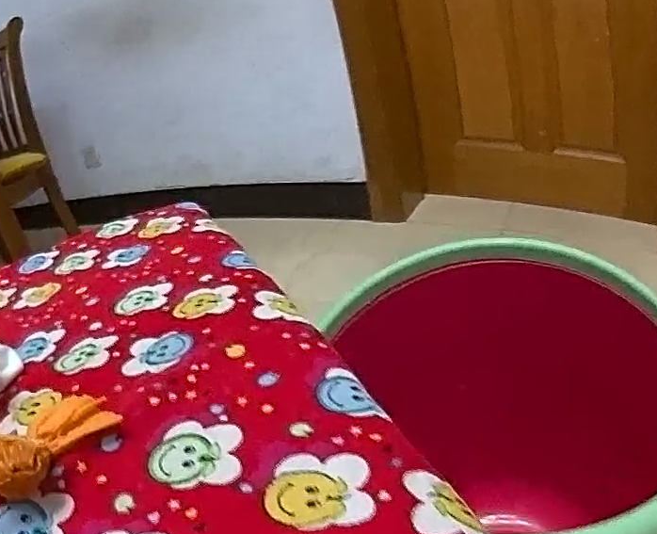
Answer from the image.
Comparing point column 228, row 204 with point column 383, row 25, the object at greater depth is point column 228, row 204.
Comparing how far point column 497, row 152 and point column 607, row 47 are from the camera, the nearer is point column 607, row 47.
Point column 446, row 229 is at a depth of 1.71 metres.
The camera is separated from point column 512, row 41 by 1.60 metres.
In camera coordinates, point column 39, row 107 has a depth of 2.15 metres.
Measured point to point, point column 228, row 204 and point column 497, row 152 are 0.92 metres apart.
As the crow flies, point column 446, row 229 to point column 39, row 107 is 1.66 metres.
